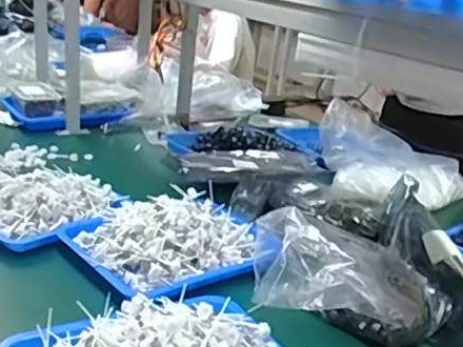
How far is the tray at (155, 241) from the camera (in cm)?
98.2
